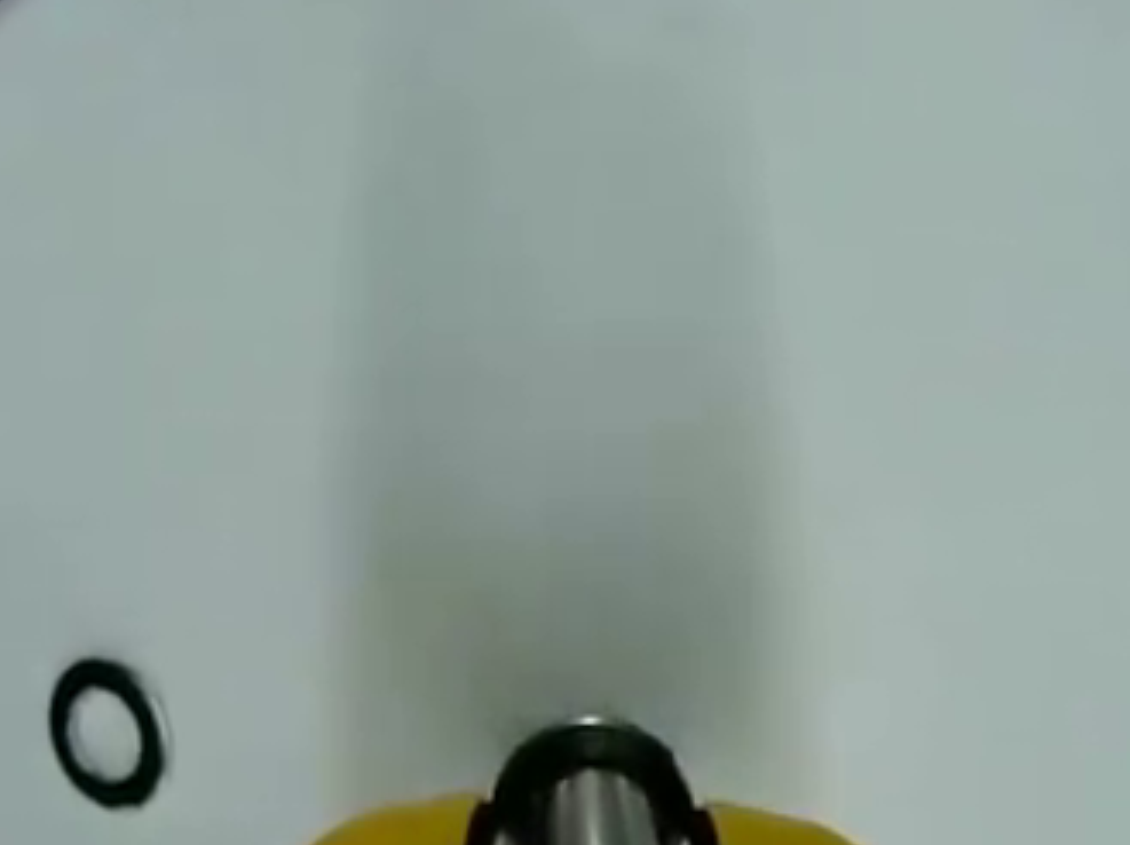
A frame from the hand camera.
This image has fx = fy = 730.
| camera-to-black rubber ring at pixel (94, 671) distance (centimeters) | 14 |
